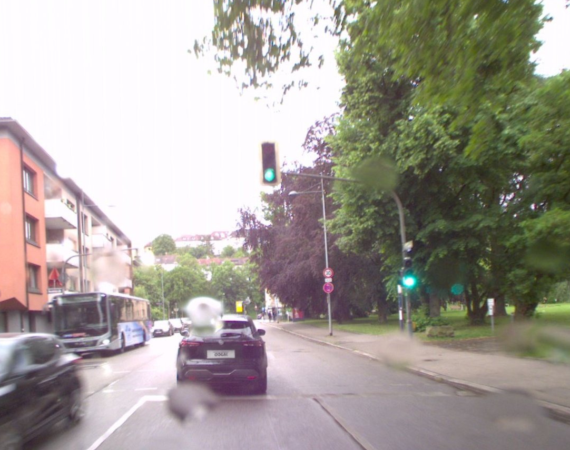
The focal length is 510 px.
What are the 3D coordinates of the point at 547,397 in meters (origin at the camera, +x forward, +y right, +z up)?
(8.53, 4.24, -2.80)

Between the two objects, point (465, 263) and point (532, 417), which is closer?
point (532, 417)

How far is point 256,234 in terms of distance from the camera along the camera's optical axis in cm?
5989

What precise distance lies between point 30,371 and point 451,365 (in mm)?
10964

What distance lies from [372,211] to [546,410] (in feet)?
57.1

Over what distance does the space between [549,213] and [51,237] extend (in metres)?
29.6

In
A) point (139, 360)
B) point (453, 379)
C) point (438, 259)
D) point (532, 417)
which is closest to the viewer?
point (532, 417)

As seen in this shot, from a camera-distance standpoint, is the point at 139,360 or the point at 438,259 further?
the point at 438,259

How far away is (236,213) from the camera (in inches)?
2207

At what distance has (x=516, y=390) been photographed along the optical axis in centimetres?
932

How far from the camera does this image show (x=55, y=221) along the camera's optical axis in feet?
106

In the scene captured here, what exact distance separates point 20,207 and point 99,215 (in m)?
22.0

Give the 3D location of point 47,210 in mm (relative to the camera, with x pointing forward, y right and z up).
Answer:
(30708, -14787, 891)

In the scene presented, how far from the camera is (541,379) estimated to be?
10.2 metres

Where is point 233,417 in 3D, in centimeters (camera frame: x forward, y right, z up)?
(892, -96, -348)

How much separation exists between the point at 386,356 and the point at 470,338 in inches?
233

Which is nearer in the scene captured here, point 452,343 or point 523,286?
point 452,343

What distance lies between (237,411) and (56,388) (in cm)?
291

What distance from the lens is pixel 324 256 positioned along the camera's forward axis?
38.4 meters

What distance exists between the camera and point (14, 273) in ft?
80.7

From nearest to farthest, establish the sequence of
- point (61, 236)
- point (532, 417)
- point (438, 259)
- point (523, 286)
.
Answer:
point (532, 417), point (523, 286), point (438, 259), point (61, 236)

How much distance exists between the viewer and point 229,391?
941 cm

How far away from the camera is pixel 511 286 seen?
29446 millimetres
